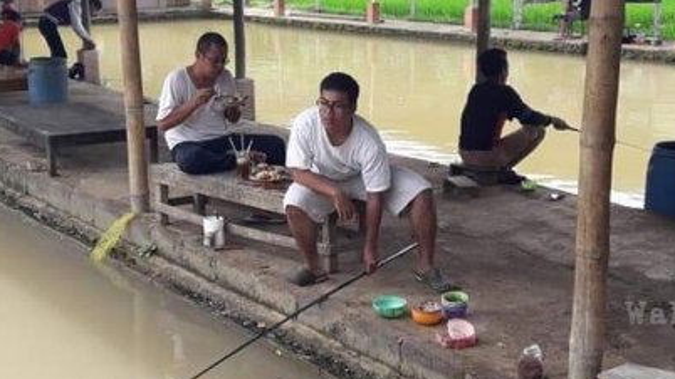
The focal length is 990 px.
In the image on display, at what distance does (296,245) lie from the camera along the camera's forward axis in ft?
18.3

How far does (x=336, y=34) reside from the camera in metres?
22.7

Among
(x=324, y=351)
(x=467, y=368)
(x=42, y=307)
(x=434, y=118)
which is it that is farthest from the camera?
(x=434, y=118)

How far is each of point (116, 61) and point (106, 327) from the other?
13153 millimetres

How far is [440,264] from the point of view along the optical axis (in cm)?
575

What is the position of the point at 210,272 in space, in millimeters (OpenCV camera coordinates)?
(-789, 515, 6181)

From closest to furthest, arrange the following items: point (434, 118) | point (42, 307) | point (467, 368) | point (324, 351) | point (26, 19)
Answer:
point (467, 368) < point (324, 351) < point (42, 307) < point (434, 118) < point (26, 19)

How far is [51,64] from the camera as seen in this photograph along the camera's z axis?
9.91m

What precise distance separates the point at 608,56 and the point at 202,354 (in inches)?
114

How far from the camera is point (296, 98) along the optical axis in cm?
1400

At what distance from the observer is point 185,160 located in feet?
20.6

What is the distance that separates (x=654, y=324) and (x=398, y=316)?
1.23 metres

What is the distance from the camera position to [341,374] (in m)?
5.03

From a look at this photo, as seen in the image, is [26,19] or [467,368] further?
[26,19]

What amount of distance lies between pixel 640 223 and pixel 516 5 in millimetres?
15291

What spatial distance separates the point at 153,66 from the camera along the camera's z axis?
17.9 metres

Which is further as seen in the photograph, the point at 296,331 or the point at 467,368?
the point at 296,331

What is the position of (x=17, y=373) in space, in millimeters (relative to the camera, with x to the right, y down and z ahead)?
(-1727, 991, 5370)

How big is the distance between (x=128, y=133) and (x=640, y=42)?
43.5ft

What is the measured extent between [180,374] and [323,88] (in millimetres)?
1721

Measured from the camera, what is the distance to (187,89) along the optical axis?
20.8ft

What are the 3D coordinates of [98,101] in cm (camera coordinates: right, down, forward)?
(-267, -98, 1099)

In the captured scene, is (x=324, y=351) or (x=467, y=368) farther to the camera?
(x=324, y=351)
